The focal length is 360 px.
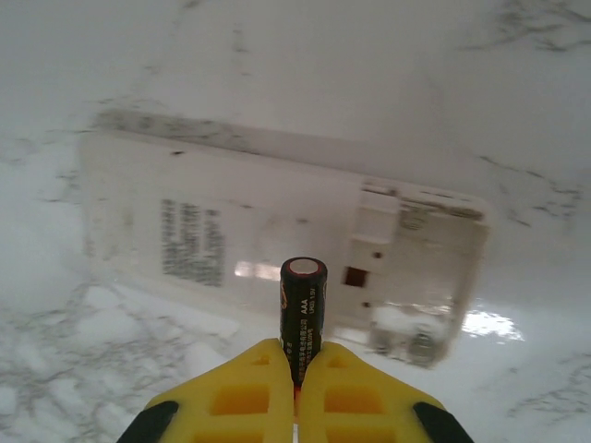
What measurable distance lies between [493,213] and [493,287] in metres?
0.02

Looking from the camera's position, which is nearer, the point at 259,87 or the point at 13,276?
the point at 259,87

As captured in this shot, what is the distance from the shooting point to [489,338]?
0.11 meters

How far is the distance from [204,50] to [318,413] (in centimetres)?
10.2

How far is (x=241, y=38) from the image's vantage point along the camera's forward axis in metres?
0.10

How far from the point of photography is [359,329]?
107 mm

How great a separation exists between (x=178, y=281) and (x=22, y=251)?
0.09 m

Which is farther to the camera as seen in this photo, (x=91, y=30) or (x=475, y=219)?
(x=91, y=30)

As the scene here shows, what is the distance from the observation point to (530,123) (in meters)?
0.09

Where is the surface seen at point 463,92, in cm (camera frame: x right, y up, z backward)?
(4.4, 3.4, -9.4)

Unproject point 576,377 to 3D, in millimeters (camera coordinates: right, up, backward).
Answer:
(84, -46, -108)

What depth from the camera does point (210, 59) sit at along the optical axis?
0.11 metres

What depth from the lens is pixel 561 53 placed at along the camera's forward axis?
8.6cm

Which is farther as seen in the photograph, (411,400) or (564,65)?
(564,65)

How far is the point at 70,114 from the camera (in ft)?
0.42

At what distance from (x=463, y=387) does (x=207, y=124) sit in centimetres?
11.9

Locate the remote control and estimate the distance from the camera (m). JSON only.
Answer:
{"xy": [222, 231], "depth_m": 0.106}

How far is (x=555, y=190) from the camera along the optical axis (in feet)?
0.31
